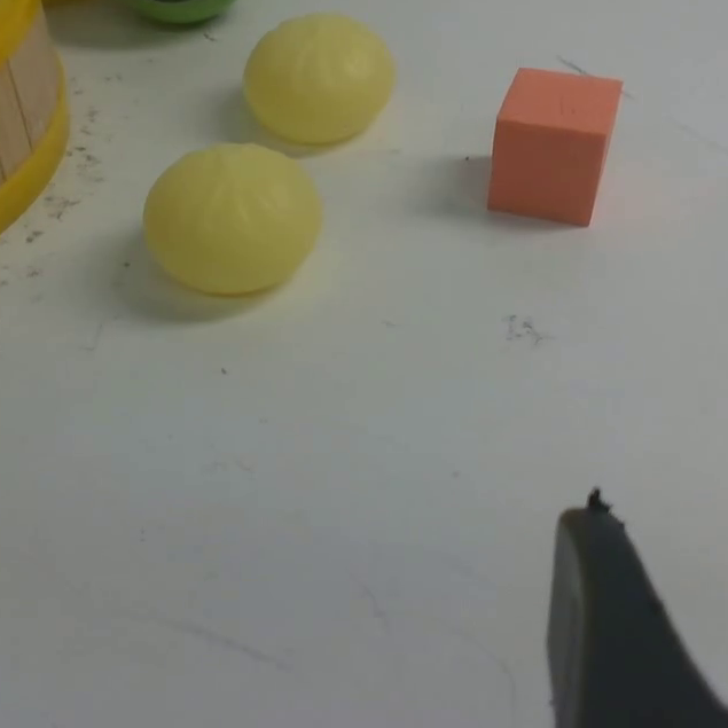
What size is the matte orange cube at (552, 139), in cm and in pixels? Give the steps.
True span ≈ 4.8 cm
Opposite edges: (538, 217), (565, 73)
Span in pixels = √((565 − 538)² + (217 − 73)²) = 147 px
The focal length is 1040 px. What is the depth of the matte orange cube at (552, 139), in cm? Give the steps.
Distance from the camera = focal length × true span ÷ span in pixels = 1040 × 4.8 ÷ 147 = 34.0 cm
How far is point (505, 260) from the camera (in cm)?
33.1
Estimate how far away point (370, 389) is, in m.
0.292
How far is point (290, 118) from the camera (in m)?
0.368
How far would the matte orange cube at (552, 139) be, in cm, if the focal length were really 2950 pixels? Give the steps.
Distance from the camera = focal length × true span ÷ span in pixels = 2950 × 4.8 ÷ 147 = 96.3 cm
